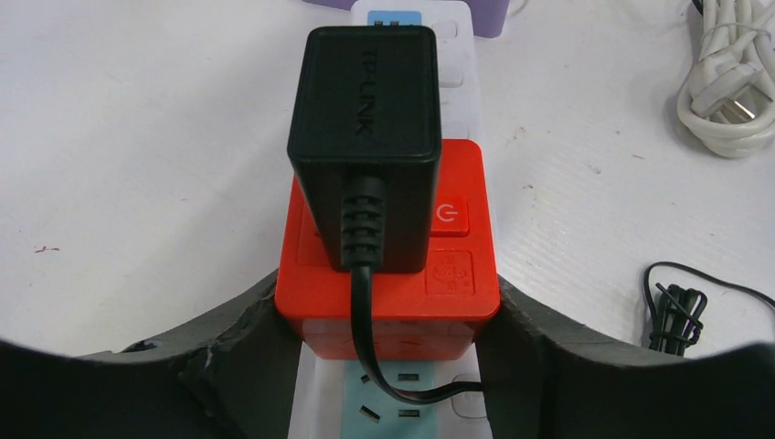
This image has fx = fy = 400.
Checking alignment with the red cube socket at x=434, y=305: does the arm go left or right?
Right.
